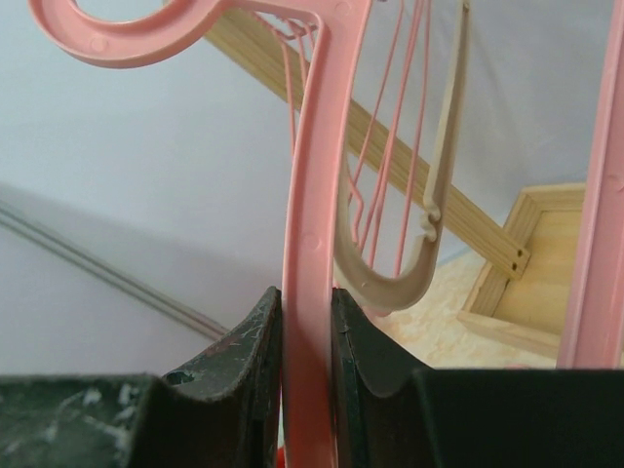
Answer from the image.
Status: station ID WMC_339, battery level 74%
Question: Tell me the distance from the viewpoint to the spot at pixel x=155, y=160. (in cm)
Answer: About 75.0 centimetres.

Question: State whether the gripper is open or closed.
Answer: closed on an object

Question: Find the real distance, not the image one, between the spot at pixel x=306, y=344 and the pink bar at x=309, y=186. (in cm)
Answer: Roughly 4.9 centimetres.

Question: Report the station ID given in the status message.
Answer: WMC_339

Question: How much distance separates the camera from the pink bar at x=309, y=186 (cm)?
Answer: Roughly 13.4 centimetres.

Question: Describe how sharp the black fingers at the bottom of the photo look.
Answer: slightly soft

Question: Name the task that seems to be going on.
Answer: handling plastic clothes hangers

